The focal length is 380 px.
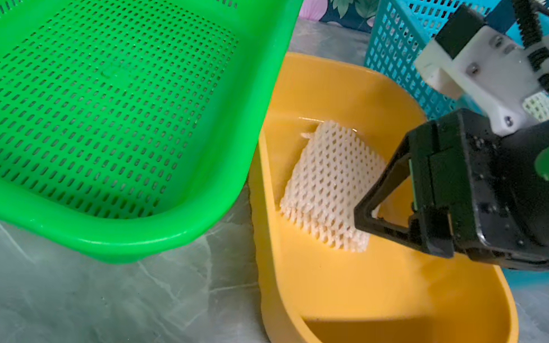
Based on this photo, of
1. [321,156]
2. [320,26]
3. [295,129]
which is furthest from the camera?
[320,26]

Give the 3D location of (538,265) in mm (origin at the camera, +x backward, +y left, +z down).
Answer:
(-200, -135, 45)

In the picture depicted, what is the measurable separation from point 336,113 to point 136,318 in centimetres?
25.0

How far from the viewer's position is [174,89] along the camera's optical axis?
1.153ft

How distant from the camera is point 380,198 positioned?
0.243m

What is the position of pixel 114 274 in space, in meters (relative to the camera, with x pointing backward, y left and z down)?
(-0.241, 0.104, 0.062)

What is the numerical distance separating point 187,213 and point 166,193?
0.116m

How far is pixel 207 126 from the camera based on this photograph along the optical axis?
0.340 metres

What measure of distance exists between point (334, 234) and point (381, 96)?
5.59 inches

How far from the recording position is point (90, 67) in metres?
0.335

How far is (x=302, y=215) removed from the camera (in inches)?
12.23

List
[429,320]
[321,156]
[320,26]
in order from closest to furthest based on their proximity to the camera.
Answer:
[429,320] < [321,156] < [320,26]

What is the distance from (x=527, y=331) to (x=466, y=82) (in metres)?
0.231

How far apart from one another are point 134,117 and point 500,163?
267 millimetres

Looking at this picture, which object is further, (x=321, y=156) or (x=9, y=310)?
(x=321, y=156)

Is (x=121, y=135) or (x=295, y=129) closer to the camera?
(x=121, y=135)

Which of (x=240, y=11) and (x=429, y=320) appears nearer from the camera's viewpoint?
(x=429, y=320)

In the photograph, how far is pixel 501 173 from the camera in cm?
18.4

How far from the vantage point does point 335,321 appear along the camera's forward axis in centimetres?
27.2

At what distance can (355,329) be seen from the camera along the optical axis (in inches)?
10.76

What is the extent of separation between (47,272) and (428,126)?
238 mm

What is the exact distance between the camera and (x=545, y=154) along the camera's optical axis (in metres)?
0.169

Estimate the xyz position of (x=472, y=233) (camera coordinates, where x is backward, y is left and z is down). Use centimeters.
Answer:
(-17.1, -8.7, 2.6)
